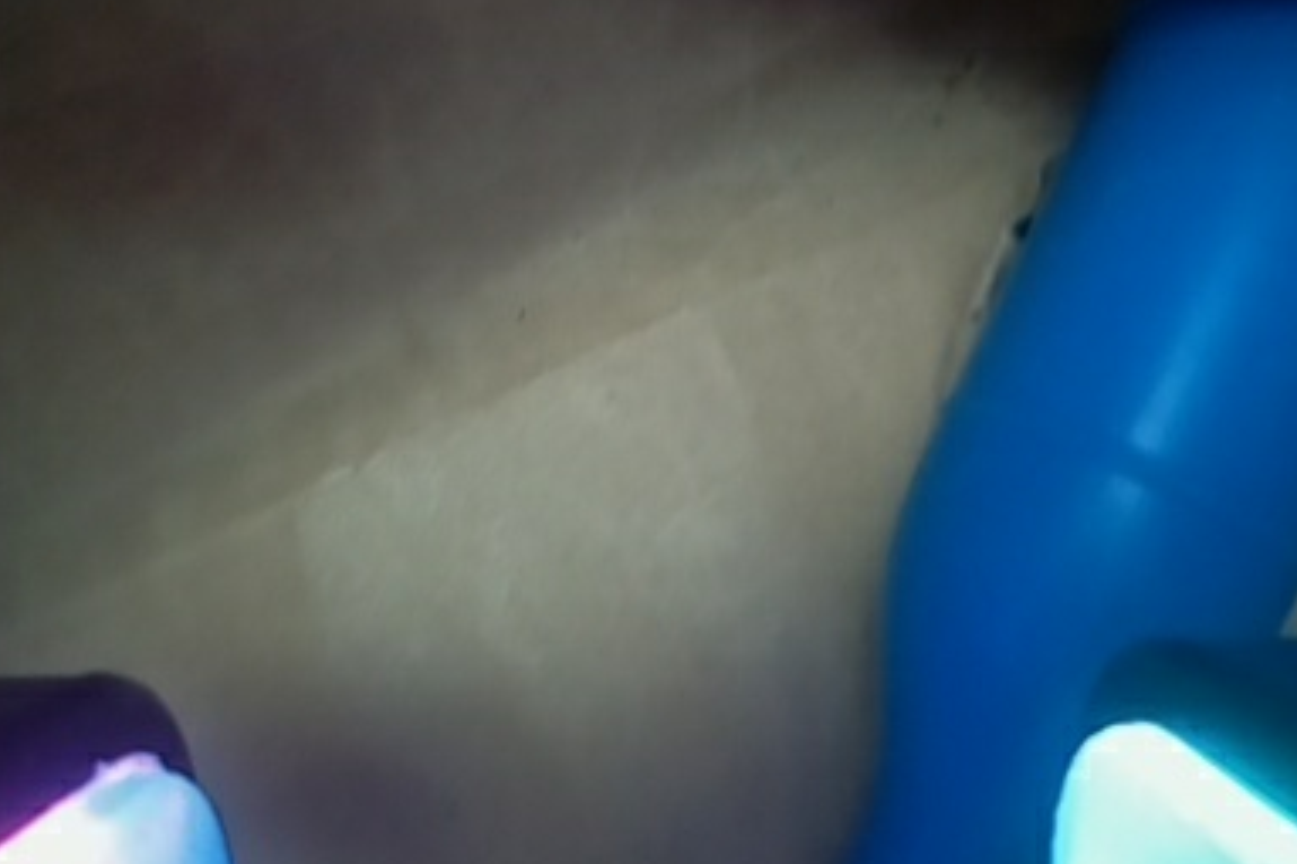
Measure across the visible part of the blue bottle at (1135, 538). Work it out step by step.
Actual size ≈ 3.2 cm
Edge pixels: (928, 447), (1288, 606)
Size in the image = √((1288 - 928)² + (606 - 447)²) = 394 px
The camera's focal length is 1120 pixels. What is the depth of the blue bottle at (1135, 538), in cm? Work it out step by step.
Depth = focal length · actual size / size in the image = 1120 · 3.2 / 394 = 9.1 cm
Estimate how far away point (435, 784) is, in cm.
10.9
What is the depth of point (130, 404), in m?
0.113
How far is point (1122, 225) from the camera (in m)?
0.091
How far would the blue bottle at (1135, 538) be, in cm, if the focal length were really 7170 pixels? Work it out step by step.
Depth = focal length · actual size / size in the image = 7170 · 3.2 / 394 = 58.2 cm
